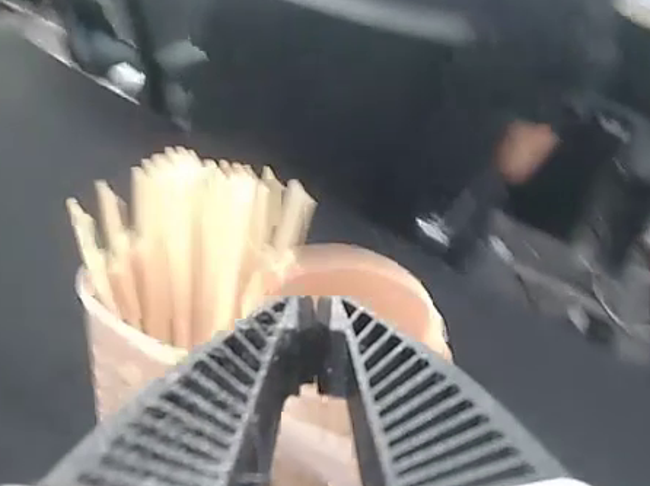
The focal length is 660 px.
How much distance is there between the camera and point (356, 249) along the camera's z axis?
522mm

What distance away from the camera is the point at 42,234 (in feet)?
1.58

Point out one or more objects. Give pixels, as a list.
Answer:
- chopsticks (191, 240)

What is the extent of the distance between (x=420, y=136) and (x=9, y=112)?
0.35 m

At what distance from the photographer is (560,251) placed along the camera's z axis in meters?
1.68

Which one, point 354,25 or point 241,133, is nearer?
point 354,25

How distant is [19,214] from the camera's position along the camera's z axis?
1.616 ft

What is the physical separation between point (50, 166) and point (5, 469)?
0.807 ft

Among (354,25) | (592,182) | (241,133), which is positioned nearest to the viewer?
(354,25)

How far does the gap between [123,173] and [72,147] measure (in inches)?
2.05

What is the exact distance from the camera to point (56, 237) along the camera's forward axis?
0.48 m

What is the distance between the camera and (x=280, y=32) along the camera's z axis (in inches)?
20.49

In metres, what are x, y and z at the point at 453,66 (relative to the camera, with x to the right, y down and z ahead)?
(0.100, -0.138, 0.501)

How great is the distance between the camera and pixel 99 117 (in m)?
0.59

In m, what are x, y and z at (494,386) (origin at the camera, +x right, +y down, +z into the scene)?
(0.115, 0.097, 0.452)

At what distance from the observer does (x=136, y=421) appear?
0.09m

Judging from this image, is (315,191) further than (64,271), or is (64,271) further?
(315,191)

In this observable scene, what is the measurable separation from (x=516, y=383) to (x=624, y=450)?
0.08 meters
